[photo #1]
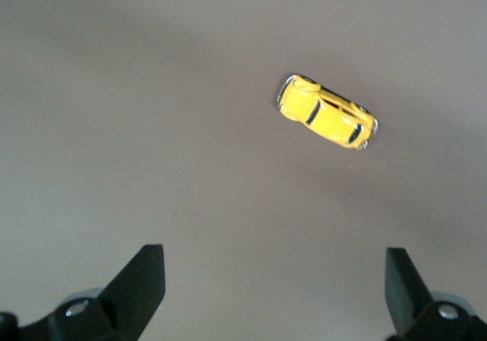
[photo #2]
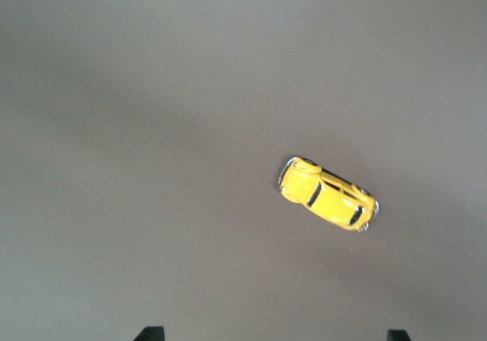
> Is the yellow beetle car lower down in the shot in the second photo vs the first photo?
Yes
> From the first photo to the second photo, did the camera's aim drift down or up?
Up
